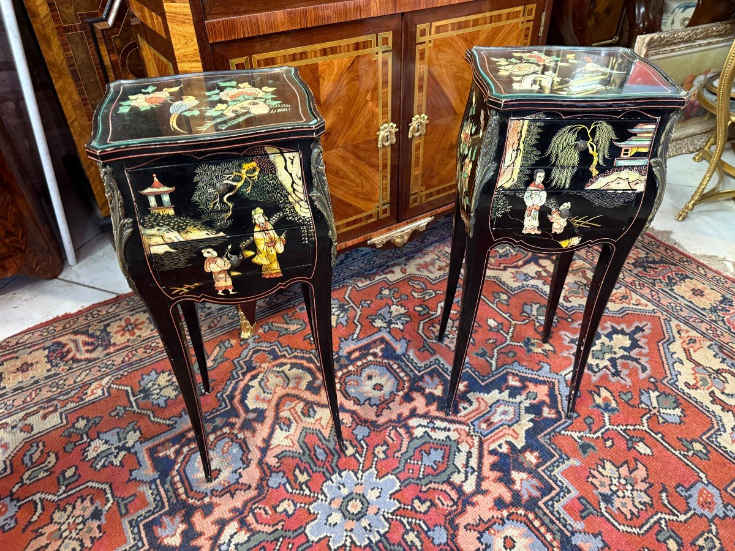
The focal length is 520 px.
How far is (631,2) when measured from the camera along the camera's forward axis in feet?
8.43

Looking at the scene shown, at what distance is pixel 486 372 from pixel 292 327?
0.68m

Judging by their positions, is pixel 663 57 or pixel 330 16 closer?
pixel 330 16

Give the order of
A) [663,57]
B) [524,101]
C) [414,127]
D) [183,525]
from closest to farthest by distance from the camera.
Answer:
[524,101] → [183,525] → [414,127] → [663,57]

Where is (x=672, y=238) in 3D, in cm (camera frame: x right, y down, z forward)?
(134, -16, 228)

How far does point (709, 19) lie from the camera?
8.95ft

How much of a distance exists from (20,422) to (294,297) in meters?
0.93

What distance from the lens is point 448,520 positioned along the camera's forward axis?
1278mm

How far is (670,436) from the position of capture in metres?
1.46

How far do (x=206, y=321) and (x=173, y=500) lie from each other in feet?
2.25

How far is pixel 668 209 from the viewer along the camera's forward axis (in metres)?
2.47

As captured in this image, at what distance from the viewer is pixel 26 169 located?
7.13 feet

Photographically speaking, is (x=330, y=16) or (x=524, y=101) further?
(x=330, y=16)

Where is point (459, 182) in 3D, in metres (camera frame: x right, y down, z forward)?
(0.24, -0.24, 1.36)

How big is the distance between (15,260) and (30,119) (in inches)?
20.9

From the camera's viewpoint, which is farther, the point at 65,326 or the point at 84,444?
the point at 65,326

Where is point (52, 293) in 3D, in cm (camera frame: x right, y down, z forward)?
(-124, 7, 204)

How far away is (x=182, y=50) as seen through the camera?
1.26 meters

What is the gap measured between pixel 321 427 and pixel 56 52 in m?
1.65

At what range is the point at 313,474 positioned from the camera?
1.38 meters

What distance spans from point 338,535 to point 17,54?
1.87 meters

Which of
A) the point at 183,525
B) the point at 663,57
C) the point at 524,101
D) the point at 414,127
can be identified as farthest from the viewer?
the point at 663,57

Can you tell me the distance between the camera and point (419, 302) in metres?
1.94
